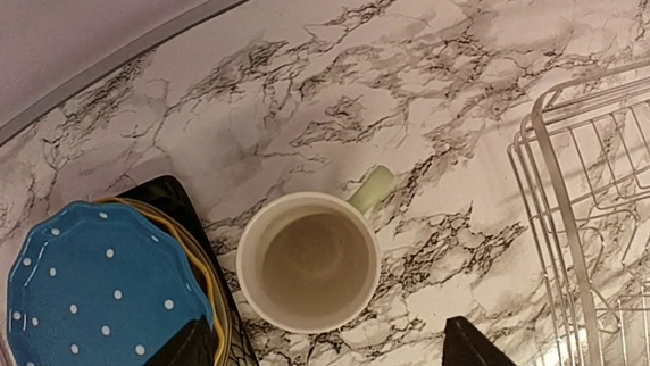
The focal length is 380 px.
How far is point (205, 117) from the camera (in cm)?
34.0
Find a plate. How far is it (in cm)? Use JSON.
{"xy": [92, 312], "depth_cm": 24.5}
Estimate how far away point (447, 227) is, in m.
0.30
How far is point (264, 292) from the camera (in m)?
0.22
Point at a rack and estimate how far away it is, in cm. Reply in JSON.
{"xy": [594, 150], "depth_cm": 31.2}
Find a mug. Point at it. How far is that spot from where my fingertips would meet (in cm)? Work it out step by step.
Where the fingertips would meet: pixel (326, 340), depth ≈ 9.3 cm
Mug: pixel (309, 260), depth ≈ 30.0 cm
Ahead = object depth - fingertip depth = 30.0 - 9.3 = 20.7 cm
Right of the fingertips ≈ -1.2 cm
Down from the fingertips ≈ 4.3 cm
Total distance = √(ahead² + right² + down²) = √(20.7² + (-1.2)² + 4.3²) = 21.2 cm
